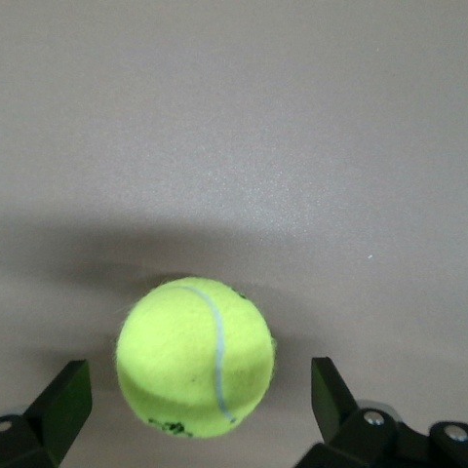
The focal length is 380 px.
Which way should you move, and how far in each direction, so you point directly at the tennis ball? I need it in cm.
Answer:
0.0 centimetres to the left / 2.0 centimetres up
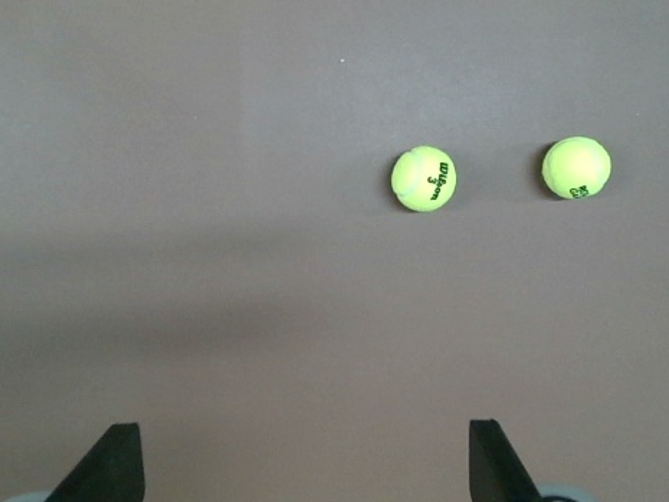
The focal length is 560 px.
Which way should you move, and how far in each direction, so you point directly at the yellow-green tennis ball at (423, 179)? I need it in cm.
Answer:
9.8 centimetres to the right / 6.2 centimetres up
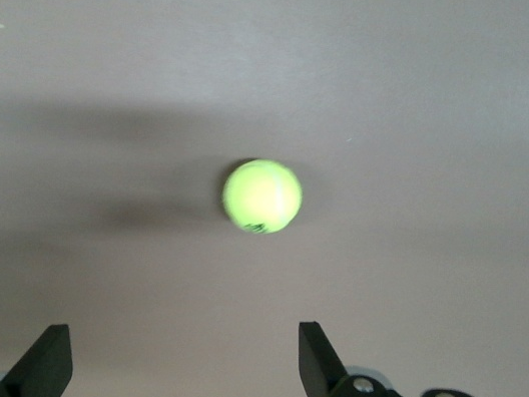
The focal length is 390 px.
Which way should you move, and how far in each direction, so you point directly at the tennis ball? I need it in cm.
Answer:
5.7 centimetres to the right / 3.9 centimetres up
